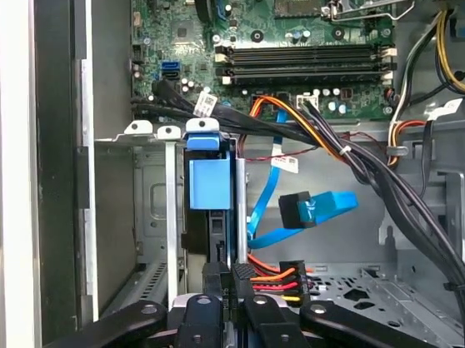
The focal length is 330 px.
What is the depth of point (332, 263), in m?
0.324
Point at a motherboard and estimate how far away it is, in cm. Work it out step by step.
Pixel: (233, 25)
Edge pixels: (132, 34), (392, 34)
Apparent size = 392 − 132 = 260 px
Physical size ≈ 24.3 cm
Depth = focal length × physical size ÷ apparent size = 330 × 24.3 ÷ 260 = 30.8 cm
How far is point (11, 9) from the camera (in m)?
0.347
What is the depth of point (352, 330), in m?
0.098
